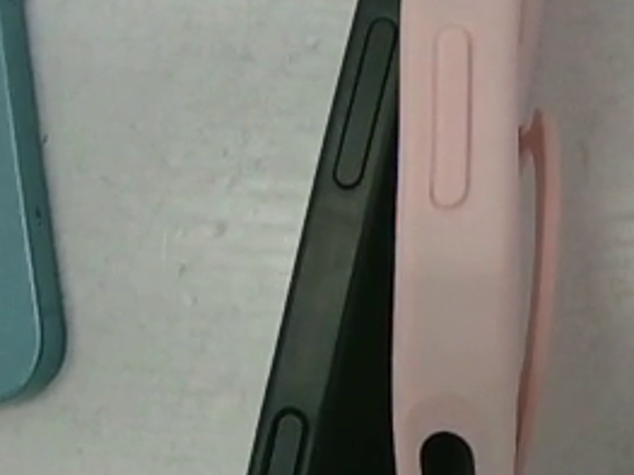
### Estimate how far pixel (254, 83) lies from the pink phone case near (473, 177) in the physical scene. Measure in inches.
4.0

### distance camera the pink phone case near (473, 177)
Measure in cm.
7.6

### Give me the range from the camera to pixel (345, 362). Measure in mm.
96

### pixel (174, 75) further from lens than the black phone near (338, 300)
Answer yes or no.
Yes

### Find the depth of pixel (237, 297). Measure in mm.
172

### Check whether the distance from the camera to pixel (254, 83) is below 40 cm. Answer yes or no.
Yes

